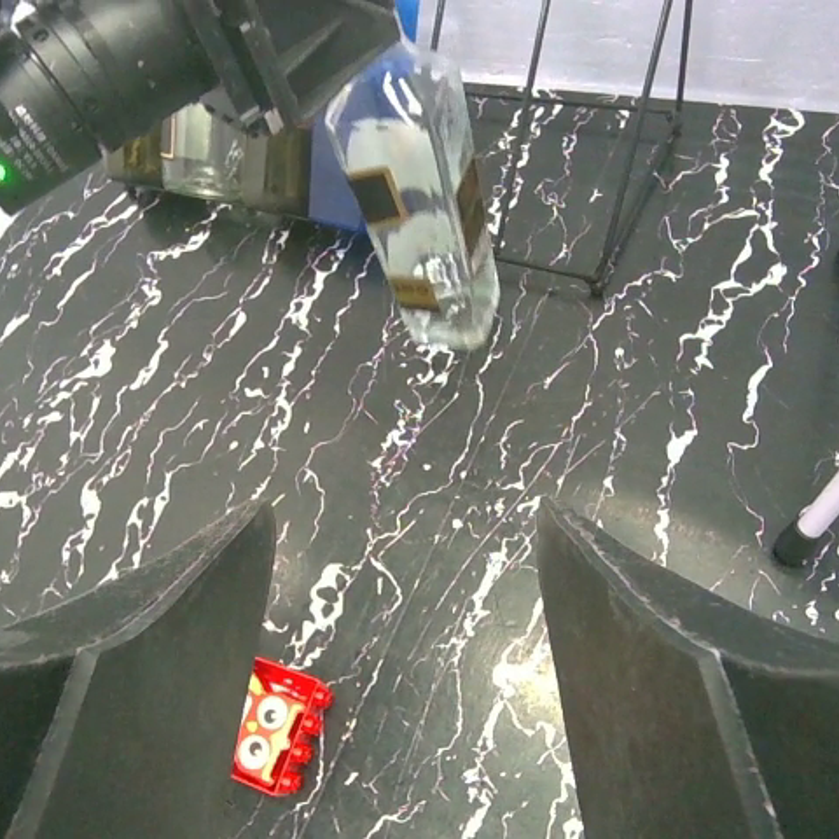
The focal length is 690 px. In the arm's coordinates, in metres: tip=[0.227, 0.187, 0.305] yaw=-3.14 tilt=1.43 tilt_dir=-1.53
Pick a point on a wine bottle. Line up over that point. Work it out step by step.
Wine bottle: at (427, 201)
Going straight down, the gripper lands at: (523, 726)
Offset right in the image ≈ -0.020 m
Offset up in the image ≈ 0.259 m
Image right, in the arm's axes = (cos(yaw), sin(yaw)) = (cos(-3.14), sin(-3.14)) = (-1.000, -0.002)
Image up, in the arm's axes = (-sin(yaw), cos(yaw)) = (0.002, -1.000)
Move = offset right × image right + offset up × image up = -0.020 × (-1.000, -0.002) + 0.259 × (0.002, -1.000) = (0.021, -0.259) m
Goal = tip + move = (0.227, 0.187) + (0.021, -0.259) = (0.248, -0.072) m
Distance to move = √(0.021² + (-0.259)²) = 0.260 m
Lined up before moving (within 0.02 m)? 0.260 ≥ 0.02, so no
